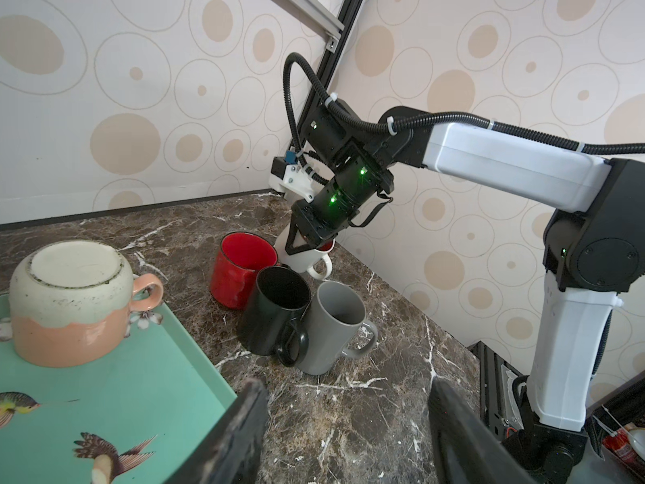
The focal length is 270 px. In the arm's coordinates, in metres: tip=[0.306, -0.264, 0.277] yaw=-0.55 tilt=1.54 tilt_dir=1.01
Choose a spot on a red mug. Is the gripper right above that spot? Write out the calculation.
Red mug: pixel (240, 268)
Going straight down, the gripper lands: below the picture
Offset right in the picture ≈ -0.077 m
Offset up in the picture ≈ 0.264 m
Picture right, in the arm's axes = (cos(yaw), sin(yaw)) = (cos(-0.55), sin(-0.55)) = (0.853, -0.523)
Picture up, in the arm's axes = (-sin(yaw), cos(yaw)) = (0.523, 0.853)
Move = offset right × picture right + offset up × picture up = -0.077 × (0.853, -0.523) + 0.264 × (0.523, 0.853) = (0.072, 0.265) m
New position = tip + move = (0.306, -0.264) + (0.072, 0.265) = (0.378, 0.001) m
Length of the move = √(0.072² + 0.265²) = 0.275 m
Lined up (within 0.02 m)? 0.275 ≥ 0.02, so no
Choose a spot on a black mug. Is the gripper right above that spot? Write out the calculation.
Black mug: pixel (273, 309)
Going straight down, the gripper lands: below the picture
Offset right in the picture ≈ -0.016 m
Offset up in the picture ≈ 0.212 m
Picture right, in the arm's axes = (cos(yaw), sin(yaw)) = (cos(-0.55), sin(-0.55)) = (0.853, -0.523)
Picture up, in the arm's axes = (-sin(yaw), cos(yaw)) = (0.523, 0.853)
Move = offset right × picture right + offset up × picture up = -0.016 × (0.853, -0.523) + 0.212 × (0.523, 0.853) = (0.097, 0.189) m
New position = tip + move = (0.306, -0.264) + (0.097, 0.189) = (0.403, -0.075) m
Length of the move = √(0.097² + 0.189²) = 0.212 m
Lined up (within 0.02 m)? 0.212 ≥ 0.02, so no
